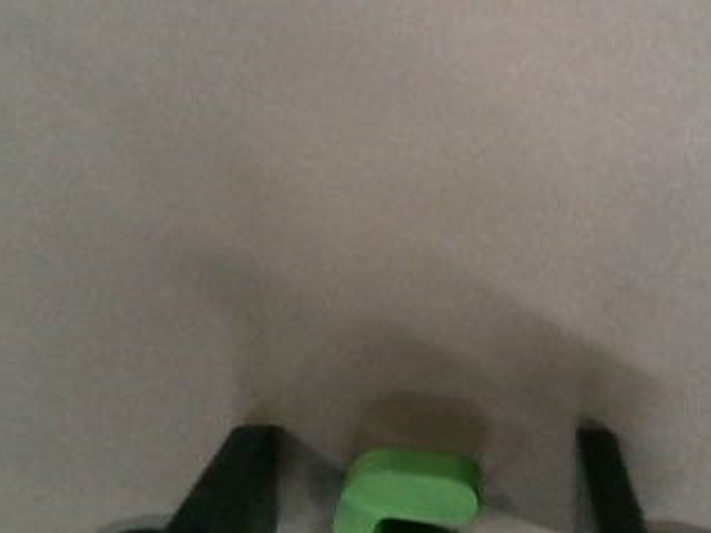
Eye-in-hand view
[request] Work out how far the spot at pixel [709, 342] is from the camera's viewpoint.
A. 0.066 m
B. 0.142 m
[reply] B
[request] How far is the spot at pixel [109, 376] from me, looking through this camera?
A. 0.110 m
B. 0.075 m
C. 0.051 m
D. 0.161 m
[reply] D
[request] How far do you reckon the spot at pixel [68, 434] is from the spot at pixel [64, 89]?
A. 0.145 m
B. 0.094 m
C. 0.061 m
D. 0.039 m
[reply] C
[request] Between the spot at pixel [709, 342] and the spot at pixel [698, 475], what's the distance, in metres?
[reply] 0.024 m
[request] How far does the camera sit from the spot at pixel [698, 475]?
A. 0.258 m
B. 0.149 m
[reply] B
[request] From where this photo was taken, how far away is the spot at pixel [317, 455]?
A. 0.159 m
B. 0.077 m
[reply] A
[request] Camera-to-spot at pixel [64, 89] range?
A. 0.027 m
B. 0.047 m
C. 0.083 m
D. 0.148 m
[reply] D
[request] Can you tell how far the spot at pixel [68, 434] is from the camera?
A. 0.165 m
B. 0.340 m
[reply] A
